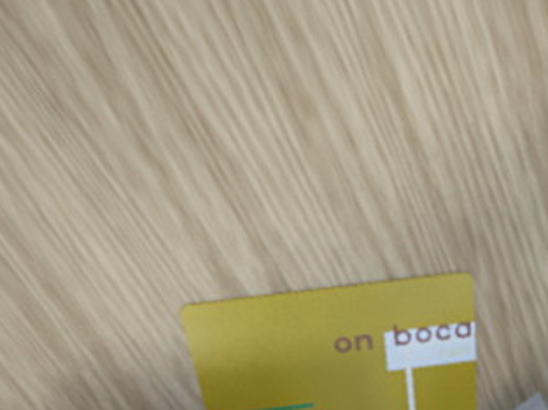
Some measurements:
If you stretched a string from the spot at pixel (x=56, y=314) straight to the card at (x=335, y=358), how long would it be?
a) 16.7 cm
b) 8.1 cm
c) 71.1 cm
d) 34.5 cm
b)
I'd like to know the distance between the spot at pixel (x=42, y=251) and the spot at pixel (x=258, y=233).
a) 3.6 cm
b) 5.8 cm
b)
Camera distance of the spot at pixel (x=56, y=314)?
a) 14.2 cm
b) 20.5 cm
b)
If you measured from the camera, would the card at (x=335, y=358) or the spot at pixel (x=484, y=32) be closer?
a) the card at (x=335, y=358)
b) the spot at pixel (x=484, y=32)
b)
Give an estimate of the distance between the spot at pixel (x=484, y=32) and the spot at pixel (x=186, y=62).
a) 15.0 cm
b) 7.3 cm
b)
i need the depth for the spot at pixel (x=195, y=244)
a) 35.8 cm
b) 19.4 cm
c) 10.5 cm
b)
